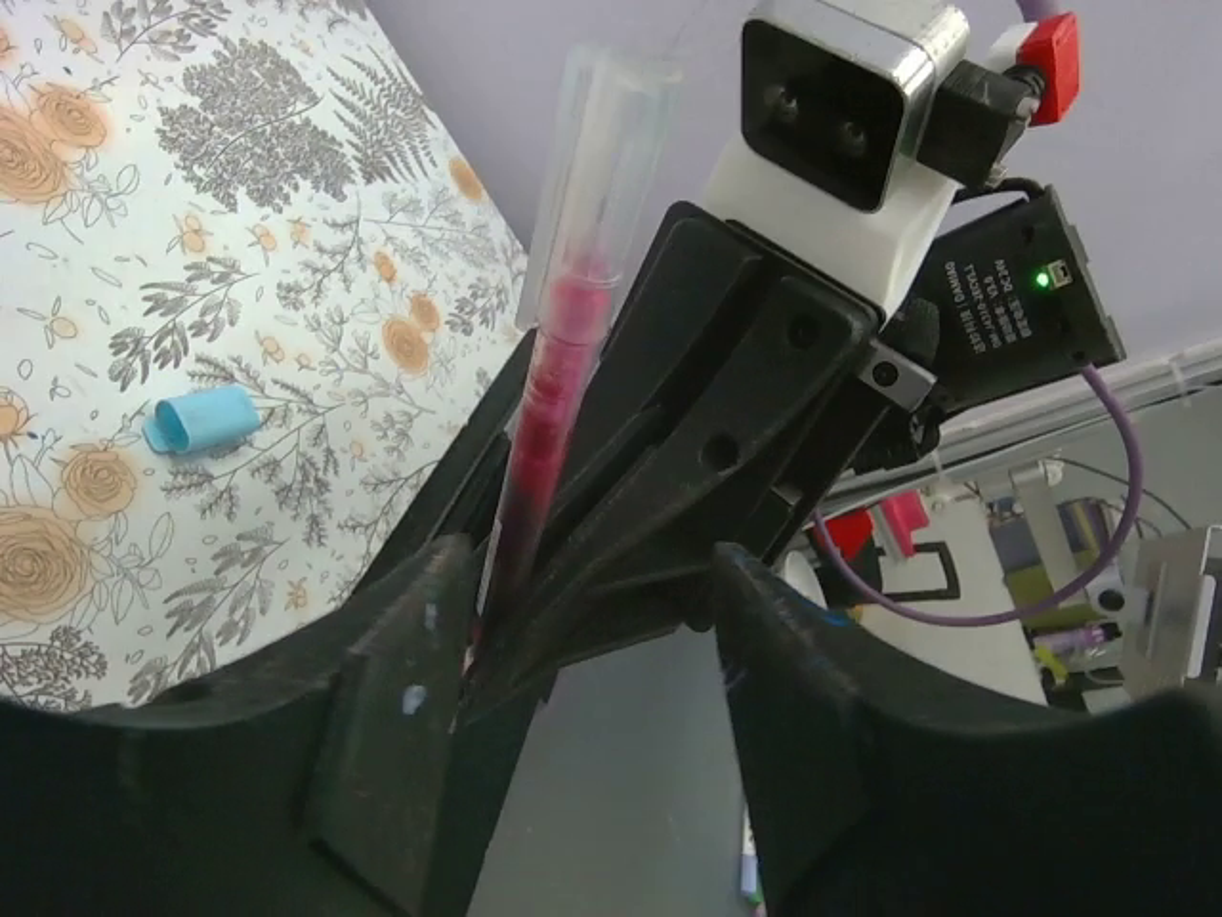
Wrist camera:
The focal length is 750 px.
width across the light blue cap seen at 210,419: 2.4 centimetres.
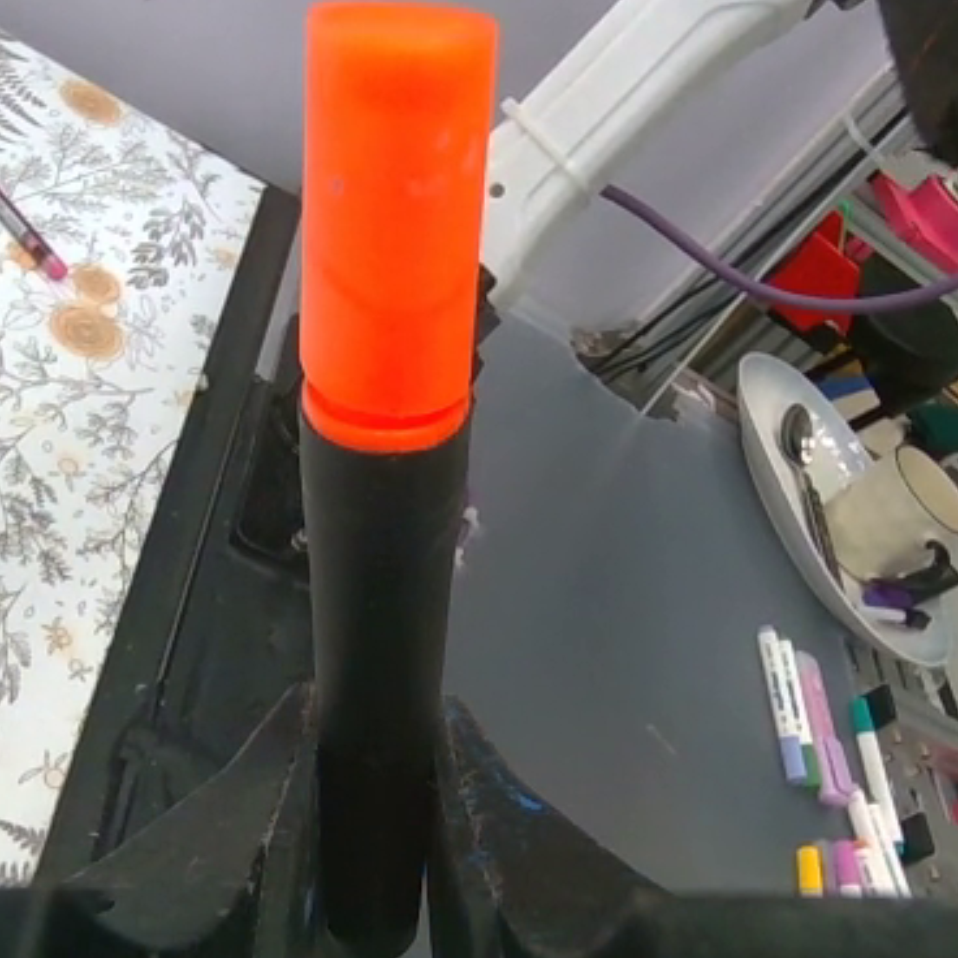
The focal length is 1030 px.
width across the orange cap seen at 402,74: 1.4 centimetres.
